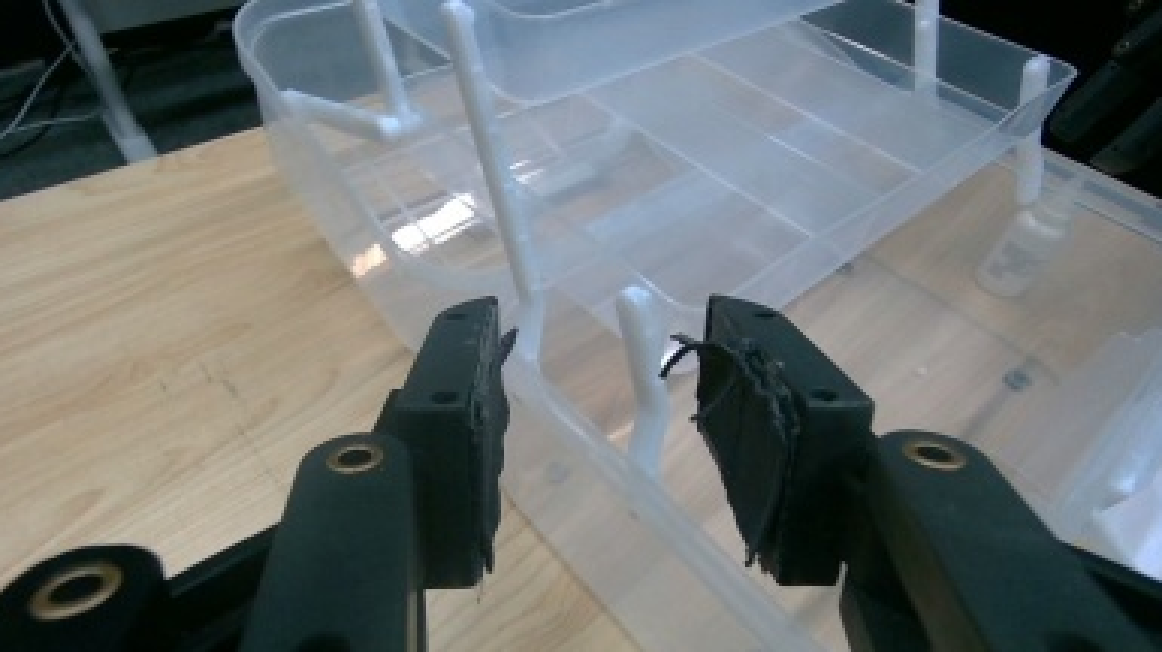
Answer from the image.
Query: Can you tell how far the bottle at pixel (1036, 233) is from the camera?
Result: 372 millimetres.
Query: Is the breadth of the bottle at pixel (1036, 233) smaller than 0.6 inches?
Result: No.
